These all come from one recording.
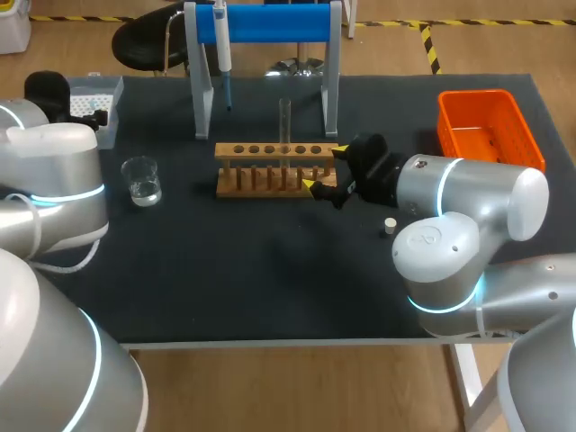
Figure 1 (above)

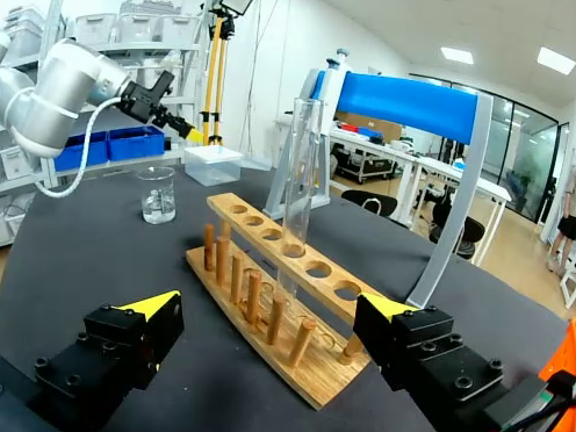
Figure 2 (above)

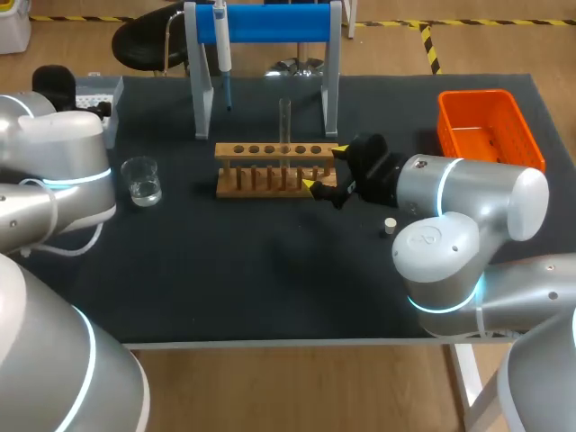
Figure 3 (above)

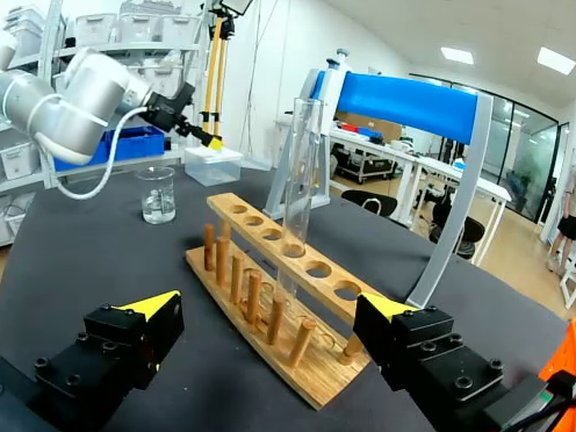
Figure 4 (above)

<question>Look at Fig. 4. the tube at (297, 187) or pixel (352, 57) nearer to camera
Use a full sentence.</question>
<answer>The tube at (297, 187) and pixel (352, 57) differ in depth, and the closer of them is the tube at (297, 187).</answer>
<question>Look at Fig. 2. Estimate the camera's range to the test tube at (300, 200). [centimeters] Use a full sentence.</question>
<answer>Along the camera's viewing axis, the test tube at (300, 200) is 18.2 centimeters out.</answer>
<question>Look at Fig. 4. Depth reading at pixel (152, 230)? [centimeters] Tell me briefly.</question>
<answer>The camera is separated from pixel (152, 230) by 35.1 centimeters.</answer>
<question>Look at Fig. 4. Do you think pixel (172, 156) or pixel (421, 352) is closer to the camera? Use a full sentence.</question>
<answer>Of pixel (172, 156) and pixel (421, 352), nearest the camera position is pixel (421, 352).</answer>
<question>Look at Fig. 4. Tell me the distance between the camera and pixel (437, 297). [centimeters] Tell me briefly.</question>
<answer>Pixel (437, 297) lies at roughly 28.5 centimeters from the camera.</answer>
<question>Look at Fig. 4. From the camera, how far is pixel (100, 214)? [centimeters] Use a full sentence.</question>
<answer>By my estimate, pixel (100, 214) is 36.2 centimeters from the camera.</answer>
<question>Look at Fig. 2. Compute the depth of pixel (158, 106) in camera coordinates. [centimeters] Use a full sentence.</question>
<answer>The distance between the camera and pixel (158, 106) comes out to 38.8 centimeters.</answer>
